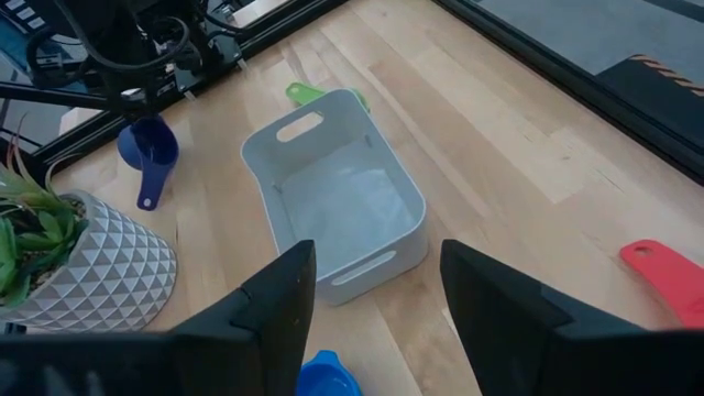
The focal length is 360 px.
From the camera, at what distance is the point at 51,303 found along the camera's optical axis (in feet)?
1.012

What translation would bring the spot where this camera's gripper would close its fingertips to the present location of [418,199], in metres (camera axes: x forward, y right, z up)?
(0.182, 0.044, 0.016)

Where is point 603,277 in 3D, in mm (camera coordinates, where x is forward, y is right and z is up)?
(269, 191, -61)

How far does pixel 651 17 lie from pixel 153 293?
2015 mm

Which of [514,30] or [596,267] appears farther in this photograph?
[514,30]

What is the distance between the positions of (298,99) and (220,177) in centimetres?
15.5

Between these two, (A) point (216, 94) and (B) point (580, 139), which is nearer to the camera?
(B) point (580, 139)

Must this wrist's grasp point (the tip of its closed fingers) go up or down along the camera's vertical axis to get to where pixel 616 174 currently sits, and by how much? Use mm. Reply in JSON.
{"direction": "up", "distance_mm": 38}

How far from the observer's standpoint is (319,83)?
1.725ft

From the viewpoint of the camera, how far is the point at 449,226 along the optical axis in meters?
0.345

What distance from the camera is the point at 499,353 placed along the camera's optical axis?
7.8 cm

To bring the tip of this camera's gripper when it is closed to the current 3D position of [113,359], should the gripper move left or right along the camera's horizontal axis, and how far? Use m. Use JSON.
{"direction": "left", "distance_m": 0.034}

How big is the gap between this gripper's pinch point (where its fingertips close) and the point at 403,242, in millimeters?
170

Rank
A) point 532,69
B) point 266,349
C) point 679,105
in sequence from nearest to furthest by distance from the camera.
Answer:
point 266,349, point 532,69, point 679,105

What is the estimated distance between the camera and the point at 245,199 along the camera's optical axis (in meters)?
0.451

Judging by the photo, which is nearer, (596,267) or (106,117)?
(596,267)

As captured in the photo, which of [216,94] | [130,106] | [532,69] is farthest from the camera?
[216,94]

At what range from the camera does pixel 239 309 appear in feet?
0.211

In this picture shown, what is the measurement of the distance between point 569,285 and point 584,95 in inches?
7.98

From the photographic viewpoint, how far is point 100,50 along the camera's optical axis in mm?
362

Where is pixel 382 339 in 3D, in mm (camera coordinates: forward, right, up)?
(314, 27, -125)

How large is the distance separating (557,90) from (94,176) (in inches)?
26.80

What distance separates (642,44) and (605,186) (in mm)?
1578

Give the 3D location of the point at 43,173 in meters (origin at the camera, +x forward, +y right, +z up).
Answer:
(0.621, -0.538, 0.041)

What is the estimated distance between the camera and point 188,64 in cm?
46.2

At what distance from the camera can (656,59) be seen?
134.6cm

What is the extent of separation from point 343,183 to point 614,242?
0.258 metres
